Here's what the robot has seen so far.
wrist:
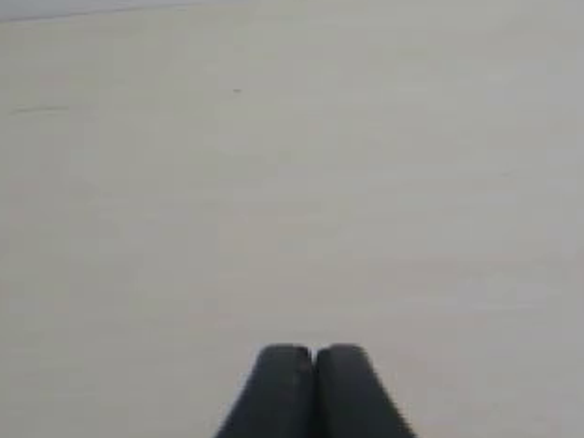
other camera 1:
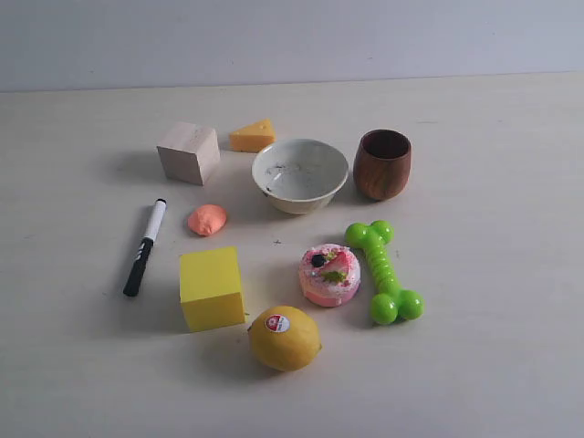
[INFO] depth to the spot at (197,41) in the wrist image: 61 cm
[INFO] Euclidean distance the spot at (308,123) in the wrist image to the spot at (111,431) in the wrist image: 23 cm
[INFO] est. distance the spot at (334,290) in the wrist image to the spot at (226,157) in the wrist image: 12 cm
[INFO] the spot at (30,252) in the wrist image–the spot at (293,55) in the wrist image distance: 24 cm
